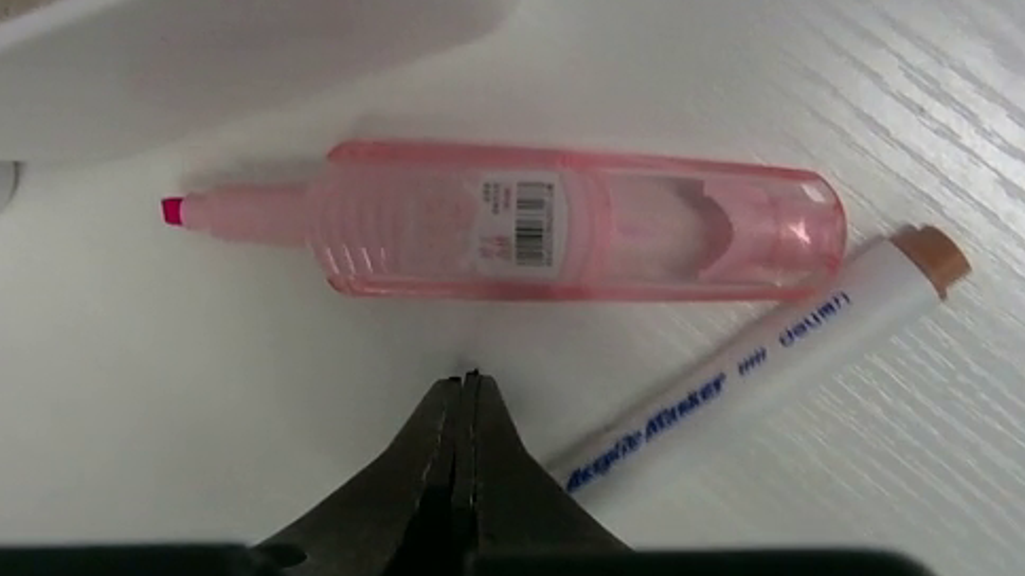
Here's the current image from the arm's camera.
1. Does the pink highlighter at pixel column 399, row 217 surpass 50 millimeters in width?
No.
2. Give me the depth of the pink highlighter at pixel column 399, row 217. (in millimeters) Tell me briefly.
About 136 millimeters.
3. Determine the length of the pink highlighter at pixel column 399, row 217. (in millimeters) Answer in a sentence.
I'd guess 115 millimeters.
